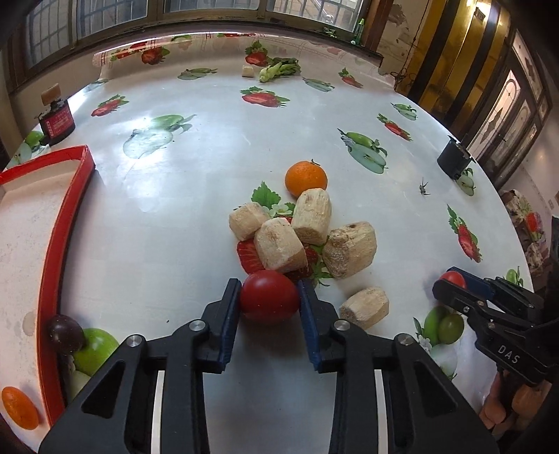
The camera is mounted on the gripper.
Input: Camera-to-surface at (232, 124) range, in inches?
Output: 9.2
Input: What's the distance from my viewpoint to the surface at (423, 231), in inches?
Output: 7.5
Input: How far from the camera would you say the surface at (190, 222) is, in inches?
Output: 6.0
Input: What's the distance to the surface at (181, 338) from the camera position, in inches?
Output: 2.7
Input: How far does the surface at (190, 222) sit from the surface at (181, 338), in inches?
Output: 3.9
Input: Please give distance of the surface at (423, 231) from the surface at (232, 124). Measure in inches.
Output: 9.8
